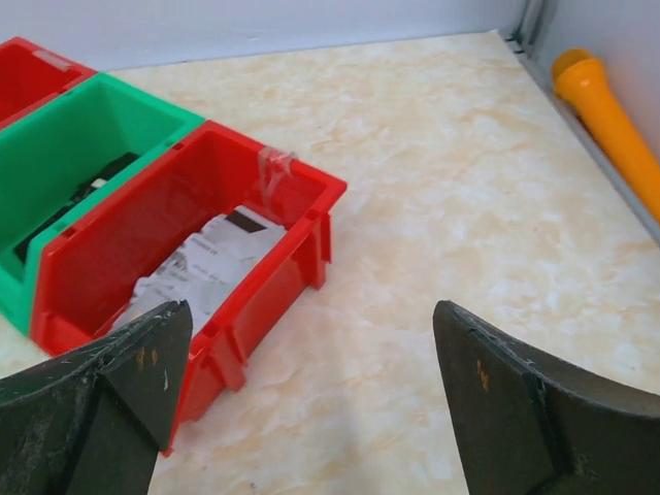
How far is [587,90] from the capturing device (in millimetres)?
461

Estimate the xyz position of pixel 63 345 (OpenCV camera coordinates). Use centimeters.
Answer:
(-15.6, 5.8, 25.5)

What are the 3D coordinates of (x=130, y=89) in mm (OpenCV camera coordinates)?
(-155, -123, 342)

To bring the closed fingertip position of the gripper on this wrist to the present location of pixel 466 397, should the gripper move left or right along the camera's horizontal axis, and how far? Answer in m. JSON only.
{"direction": "right", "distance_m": 0.043}

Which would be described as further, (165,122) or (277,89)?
(277,89)

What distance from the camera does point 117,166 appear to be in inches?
15.10

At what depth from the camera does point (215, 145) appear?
31.7cm

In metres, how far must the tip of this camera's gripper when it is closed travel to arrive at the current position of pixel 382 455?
0.15

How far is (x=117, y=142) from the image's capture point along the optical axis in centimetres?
38.4

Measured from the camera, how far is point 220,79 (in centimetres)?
49.1

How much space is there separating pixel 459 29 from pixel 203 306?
475 millimetres

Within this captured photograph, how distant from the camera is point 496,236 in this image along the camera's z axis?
348mm

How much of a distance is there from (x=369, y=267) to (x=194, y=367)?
15.9 centimetres

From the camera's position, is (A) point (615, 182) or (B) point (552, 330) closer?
(B) point (552, 330)

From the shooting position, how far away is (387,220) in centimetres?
36.1

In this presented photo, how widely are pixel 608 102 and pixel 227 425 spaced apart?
46.2 cm

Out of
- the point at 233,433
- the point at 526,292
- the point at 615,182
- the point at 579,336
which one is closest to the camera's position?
the point at 233,433

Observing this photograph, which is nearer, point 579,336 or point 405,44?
point 579,336

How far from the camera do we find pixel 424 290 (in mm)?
320

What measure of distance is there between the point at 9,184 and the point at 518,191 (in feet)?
1.31

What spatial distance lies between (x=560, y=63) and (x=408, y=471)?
1.484ft

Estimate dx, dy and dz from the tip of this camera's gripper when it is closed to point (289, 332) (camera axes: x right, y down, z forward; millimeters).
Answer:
(-21, 36, 153)

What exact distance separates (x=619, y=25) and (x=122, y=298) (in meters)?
0.51

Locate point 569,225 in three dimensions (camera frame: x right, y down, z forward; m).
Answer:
(0.189, -0.017, 0.355)

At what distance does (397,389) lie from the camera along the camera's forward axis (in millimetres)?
277

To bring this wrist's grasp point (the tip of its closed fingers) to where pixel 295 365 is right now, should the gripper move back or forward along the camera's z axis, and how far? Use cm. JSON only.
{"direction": "forward", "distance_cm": 13.8}

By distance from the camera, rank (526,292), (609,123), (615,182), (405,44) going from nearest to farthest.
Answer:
(526,292), (615,182), (609,123), (405,44)
